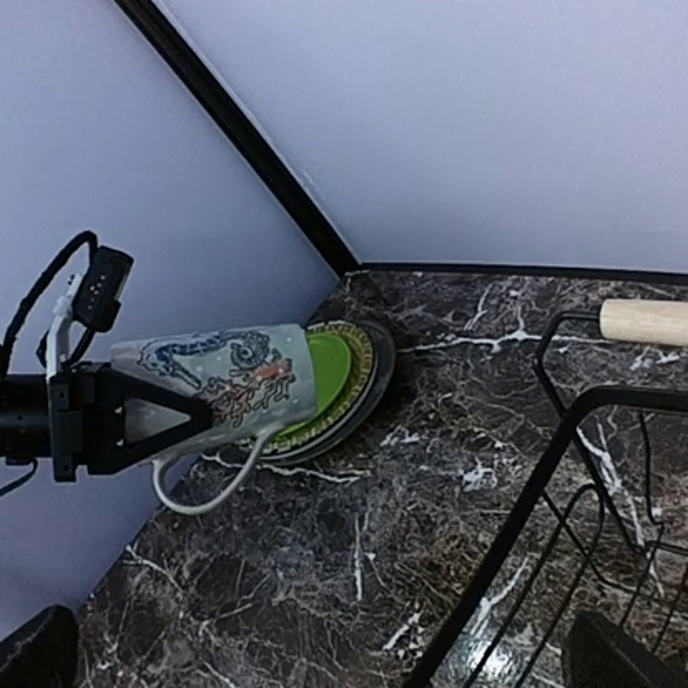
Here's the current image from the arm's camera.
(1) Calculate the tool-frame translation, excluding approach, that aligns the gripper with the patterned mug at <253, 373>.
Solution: left: 4.7 centimetres, down: 8.6 centimetres
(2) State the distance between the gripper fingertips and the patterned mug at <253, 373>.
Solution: 30.1 centimetres
